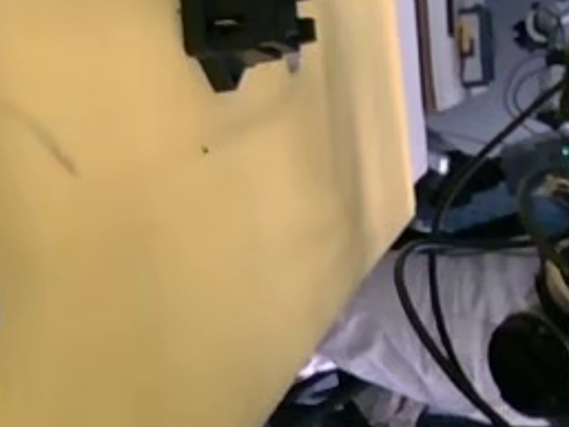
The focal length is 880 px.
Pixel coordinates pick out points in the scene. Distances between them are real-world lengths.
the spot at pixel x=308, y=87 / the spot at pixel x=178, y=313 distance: 181 mm
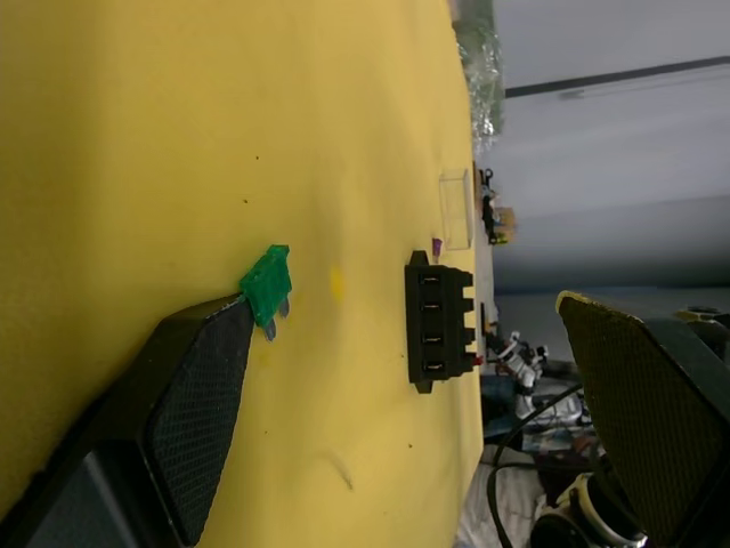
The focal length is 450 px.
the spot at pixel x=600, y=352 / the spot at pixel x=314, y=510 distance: 88 mm
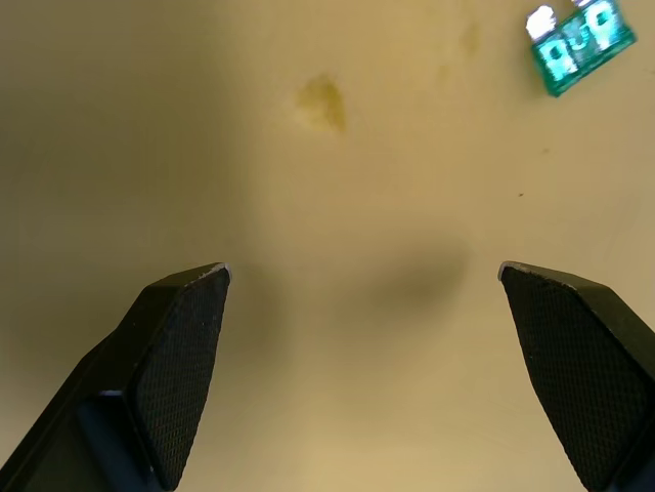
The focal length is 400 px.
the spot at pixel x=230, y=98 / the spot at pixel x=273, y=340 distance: 71 mm
